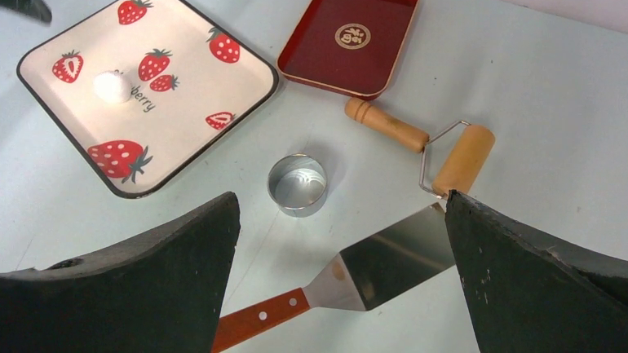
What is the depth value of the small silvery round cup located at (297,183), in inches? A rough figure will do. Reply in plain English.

The small silvery round cup located at (297,183) lies at roughly 17 inches from the camera.

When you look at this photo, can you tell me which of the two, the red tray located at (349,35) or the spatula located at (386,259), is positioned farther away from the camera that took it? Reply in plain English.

In this photo, of the red tray located at (349,35) and the spatula located at (386,259), the more distant one is the red tray.

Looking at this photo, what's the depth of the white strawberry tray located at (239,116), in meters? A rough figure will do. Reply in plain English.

The white strawberry tray located at (239,116) lies at roughly 0.48 meters from the camera.

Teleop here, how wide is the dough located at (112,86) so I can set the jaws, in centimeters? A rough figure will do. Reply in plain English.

The dough located at (112,86) measures 5 centimeters across.

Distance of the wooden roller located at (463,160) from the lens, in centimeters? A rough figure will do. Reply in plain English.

Along the camera's viewing axis, the wooden roller located at (463,160) is 41 centimeters out.

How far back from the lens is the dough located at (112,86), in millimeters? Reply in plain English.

In camera coordinates, the dough located at (112,86) has a depth of 503 millimeters.

